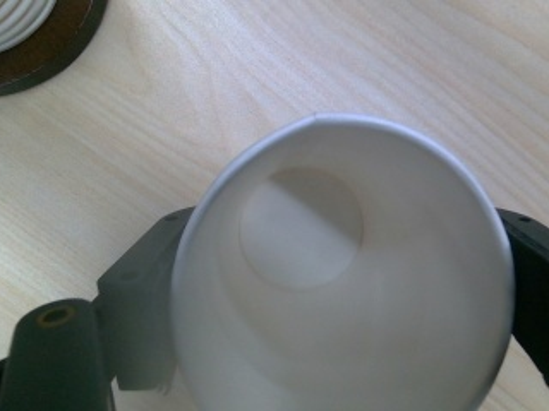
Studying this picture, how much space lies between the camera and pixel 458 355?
78 mm

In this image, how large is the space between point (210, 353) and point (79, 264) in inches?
4.41

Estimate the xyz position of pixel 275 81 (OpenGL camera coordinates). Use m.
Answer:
(0.001, 0.053, -0.160)

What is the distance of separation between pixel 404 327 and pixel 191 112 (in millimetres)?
119

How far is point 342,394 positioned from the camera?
0.08 metres

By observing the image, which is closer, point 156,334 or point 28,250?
point 156,334

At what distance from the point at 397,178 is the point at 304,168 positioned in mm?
40

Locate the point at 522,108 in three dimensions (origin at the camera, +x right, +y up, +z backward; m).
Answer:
(0.117, 0.046, -0.165)

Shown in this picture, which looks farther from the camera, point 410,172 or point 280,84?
point 280,84

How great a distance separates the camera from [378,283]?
0.10 metres

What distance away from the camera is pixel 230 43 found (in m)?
0.16

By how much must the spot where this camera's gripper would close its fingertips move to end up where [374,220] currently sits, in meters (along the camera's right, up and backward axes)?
(0.012, 0.002, -0.002)

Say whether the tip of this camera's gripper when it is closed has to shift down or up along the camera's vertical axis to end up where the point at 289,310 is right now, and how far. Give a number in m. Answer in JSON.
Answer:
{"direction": "down", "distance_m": 0.024}

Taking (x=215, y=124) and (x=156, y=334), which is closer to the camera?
(x=156, y=334)

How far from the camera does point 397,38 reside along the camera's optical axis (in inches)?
6.31

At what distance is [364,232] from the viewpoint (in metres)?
0.12

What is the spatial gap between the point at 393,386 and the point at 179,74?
0.14 metres

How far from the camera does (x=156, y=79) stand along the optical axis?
0.16 metres

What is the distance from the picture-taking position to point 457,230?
0.08 metres

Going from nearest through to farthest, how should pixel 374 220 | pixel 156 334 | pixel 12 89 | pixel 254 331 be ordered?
pixel 156 334 → pixel 254 331 → pixel 374 220 → pixel 12 89

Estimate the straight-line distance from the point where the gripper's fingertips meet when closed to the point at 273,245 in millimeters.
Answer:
29

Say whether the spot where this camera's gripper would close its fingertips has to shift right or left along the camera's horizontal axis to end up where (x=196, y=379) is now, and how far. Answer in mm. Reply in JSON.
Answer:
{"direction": "left", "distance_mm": 33}

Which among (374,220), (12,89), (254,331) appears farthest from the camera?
(12,89)

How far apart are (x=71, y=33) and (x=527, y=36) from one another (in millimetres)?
194

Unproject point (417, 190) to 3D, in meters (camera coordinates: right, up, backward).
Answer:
(0.034, 0.003, -0.086)

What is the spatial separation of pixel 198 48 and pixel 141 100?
0.104ft

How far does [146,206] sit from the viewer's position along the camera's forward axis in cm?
16.3
